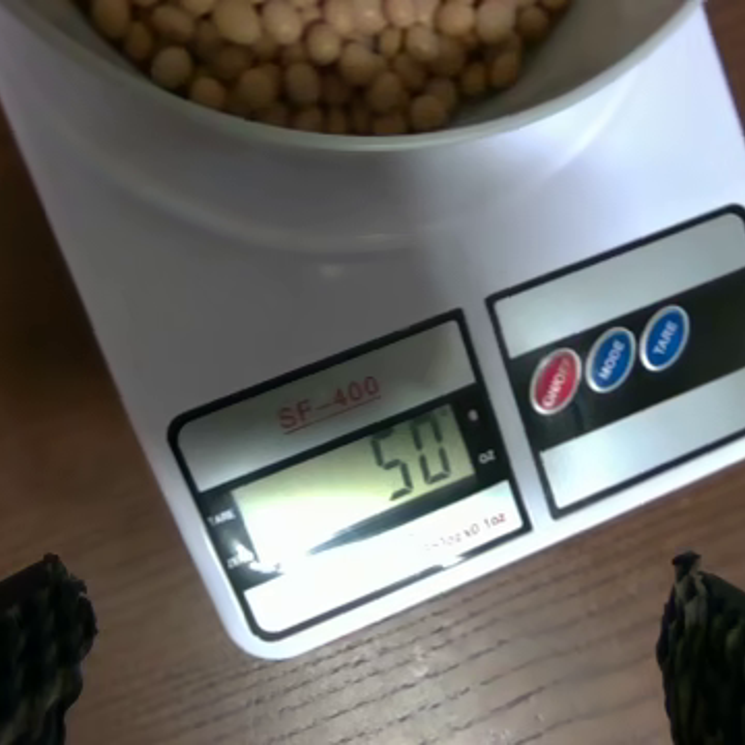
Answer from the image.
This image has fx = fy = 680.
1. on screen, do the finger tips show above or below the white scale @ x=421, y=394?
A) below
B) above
A)
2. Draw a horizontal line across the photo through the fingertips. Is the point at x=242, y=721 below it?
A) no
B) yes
B)
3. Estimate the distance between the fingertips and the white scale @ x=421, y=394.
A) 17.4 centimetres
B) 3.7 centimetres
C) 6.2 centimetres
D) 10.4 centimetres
C)
